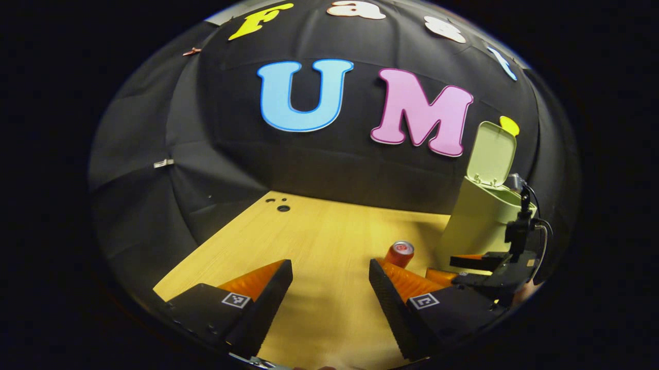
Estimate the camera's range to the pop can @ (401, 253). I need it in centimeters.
approx. 31.0cm
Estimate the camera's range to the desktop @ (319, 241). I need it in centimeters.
approx. 48.4cm
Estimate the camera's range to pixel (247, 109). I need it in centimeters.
approx. 50.1cm
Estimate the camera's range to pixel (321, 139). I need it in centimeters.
approx. 54.7cm
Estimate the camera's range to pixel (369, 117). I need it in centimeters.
approx. 48.0cm
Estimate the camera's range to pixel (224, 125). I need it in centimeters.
approx. 54.4cm
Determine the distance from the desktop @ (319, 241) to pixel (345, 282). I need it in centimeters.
approx. 17.6cm
